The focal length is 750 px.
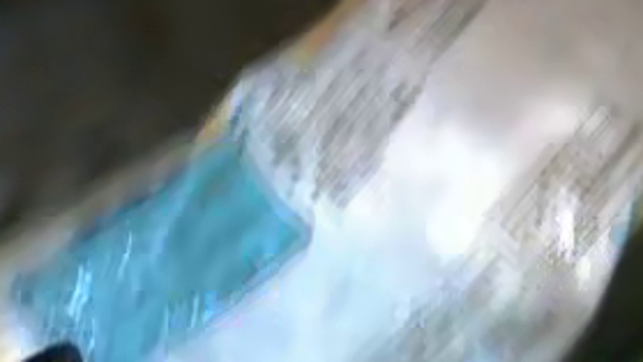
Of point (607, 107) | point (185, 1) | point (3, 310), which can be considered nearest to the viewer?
point (607, 107)

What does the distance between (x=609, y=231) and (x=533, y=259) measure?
0.063ft

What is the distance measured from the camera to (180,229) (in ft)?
0.616

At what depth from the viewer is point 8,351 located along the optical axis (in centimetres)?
19.2

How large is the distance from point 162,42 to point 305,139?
7.3cm

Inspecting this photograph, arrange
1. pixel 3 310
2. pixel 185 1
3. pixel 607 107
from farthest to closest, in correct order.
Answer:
pixel 185 1
pixel 3 310
pixel 607 107

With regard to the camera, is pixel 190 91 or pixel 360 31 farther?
pixel 190 91

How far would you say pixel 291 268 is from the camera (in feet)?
0.603

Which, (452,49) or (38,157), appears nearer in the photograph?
(452,49)

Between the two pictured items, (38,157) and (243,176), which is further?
(38,157)

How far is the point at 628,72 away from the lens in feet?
0.574

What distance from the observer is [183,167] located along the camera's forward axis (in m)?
0.190

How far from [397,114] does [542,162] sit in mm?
36

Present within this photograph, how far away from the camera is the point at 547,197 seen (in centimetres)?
17.1

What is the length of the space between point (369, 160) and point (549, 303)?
5.4 cm

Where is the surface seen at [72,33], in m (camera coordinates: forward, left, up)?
(0.233, 0.071, 0.044)

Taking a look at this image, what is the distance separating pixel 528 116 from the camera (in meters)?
0.172

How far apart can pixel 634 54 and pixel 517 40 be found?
0.103 ft

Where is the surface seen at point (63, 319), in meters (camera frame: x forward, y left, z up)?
(0.190, 0.058, -0.031)

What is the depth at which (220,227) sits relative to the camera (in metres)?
0.186

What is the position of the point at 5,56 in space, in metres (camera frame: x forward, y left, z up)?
(0.234, 0.089, 0.037)

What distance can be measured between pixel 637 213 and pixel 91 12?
165 millimetres

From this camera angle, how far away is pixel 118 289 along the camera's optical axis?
0.189m
